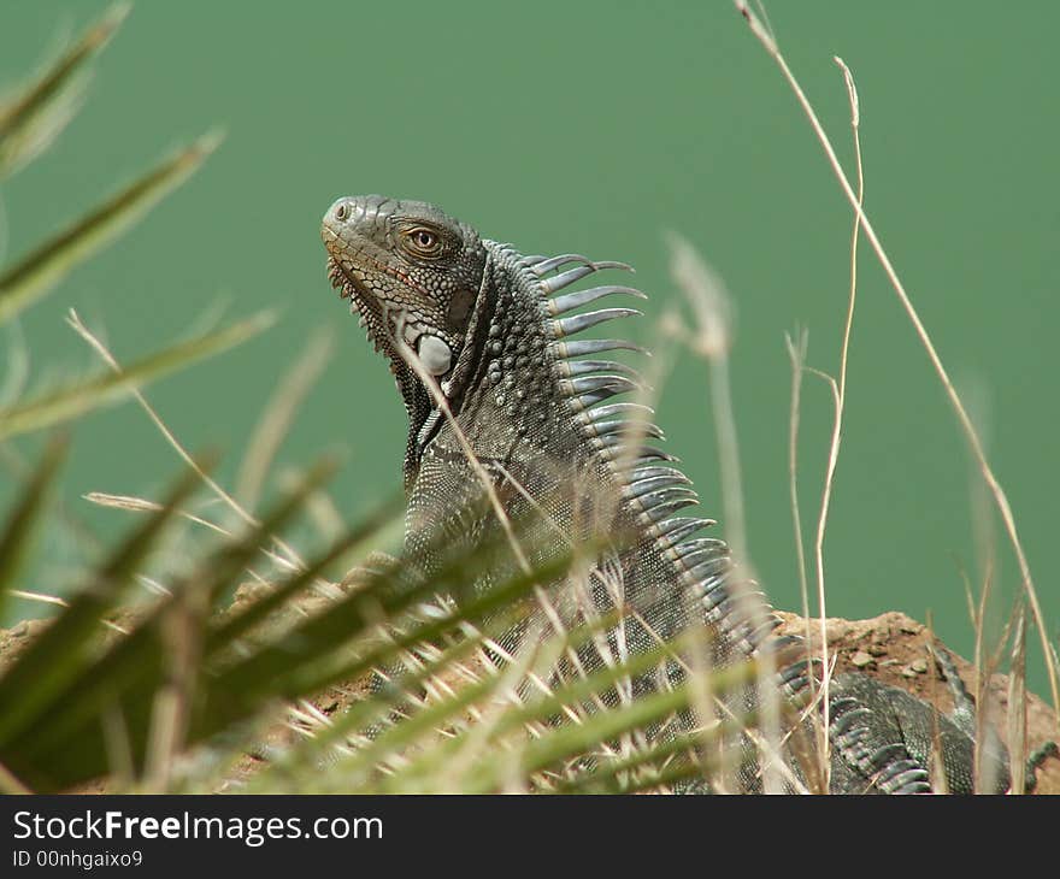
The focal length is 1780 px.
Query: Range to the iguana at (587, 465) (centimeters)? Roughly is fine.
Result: 63 centimeters
